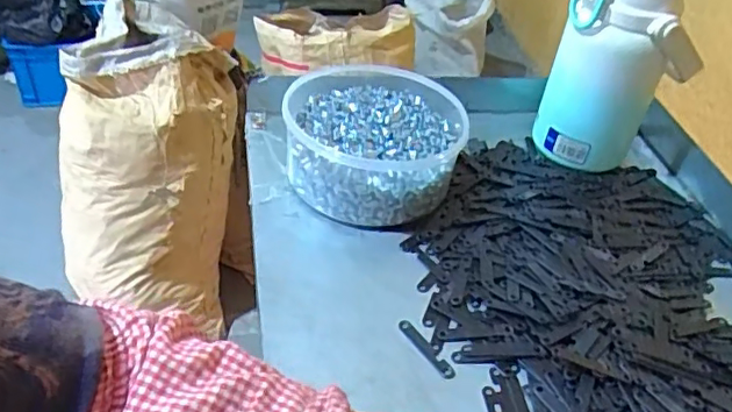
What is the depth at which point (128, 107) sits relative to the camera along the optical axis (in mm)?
1156

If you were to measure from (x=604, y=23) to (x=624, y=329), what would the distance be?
9.88 inches

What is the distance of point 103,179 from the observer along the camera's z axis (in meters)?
1.19

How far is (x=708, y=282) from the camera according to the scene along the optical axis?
0.51 m

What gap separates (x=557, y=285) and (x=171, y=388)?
298mm

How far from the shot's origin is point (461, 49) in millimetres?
2292

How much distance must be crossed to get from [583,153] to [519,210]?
0.10 meters

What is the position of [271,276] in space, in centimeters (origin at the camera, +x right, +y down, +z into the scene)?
(-6.9, 5.2, 47.4)

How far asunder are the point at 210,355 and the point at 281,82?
36.6 centimetres

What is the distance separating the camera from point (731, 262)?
1.747ft

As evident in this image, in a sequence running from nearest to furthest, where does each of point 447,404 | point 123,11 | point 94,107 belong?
point 447,404
point 94,107
point 123,11

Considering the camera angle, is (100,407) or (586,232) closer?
(100,407)

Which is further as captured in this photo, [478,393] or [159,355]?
[478,393]

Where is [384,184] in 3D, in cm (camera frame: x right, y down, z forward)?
(1.4, -1.6, 50.5)

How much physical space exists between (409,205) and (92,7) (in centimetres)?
197.3

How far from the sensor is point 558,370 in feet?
1.36

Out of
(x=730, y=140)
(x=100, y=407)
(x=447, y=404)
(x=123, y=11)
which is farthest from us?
(x=730, y=140)

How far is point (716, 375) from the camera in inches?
16.75

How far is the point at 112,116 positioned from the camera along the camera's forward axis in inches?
45.36

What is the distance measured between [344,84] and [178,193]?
73.0 centimetres

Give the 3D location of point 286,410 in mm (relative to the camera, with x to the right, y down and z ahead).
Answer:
(-35, 90, 285)

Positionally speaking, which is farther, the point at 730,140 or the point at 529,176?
the point at 730,140

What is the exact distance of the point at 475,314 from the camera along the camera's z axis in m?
0.46
